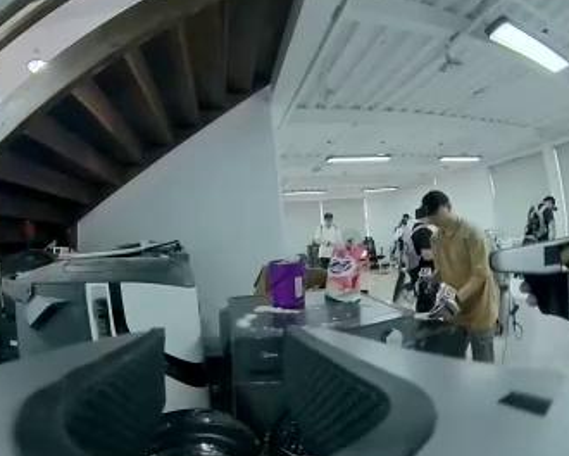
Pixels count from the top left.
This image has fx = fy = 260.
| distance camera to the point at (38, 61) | 0.7 m. |
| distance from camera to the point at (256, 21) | 1.3 m. |
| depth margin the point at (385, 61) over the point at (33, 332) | 1.6 m. |
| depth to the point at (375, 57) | 2.1 m. |
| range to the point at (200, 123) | 2.0 m. |
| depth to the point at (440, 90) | 2.7 m. |
